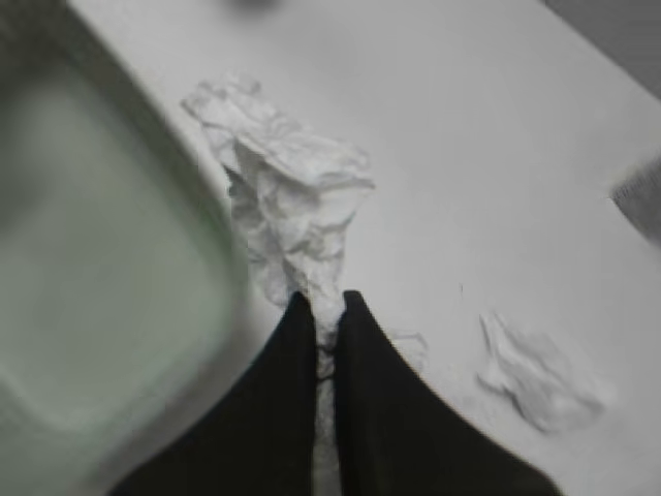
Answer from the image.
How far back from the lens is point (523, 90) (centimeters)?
37.1 cm
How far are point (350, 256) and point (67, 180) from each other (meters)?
0.168 m
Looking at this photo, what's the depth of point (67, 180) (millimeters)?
278 mm
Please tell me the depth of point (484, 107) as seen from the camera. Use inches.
14.3 in
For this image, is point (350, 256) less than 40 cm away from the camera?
Yes
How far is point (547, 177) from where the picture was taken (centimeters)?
35.1 cm
